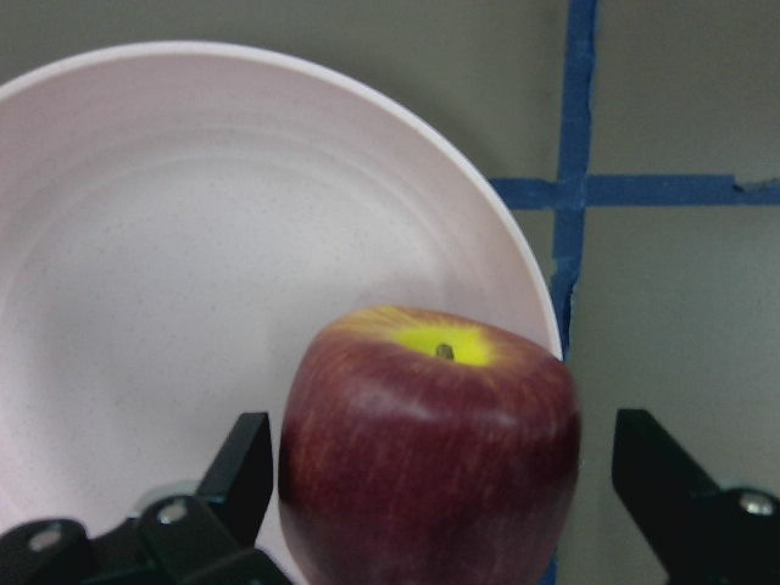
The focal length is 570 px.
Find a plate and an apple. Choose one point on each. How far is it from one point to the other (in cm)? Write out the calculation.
Plate: at (210, 198), depth: about 16.5 cm
Apple: at (429, 453), depth: about 11.3 cm
Offset across the image: about 8.5 cm
Depth offset = 16.5 - 11.3 = 5.2 cm
Total distance = sqrt(offset across the image^2 + depth offset^2) = sqrt(8.5^2 + 5.2^2) = 10.0 cm
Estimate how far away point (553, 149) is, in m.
0.174
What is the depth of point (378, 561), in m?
0.117
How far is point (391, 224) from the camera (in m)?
0.167
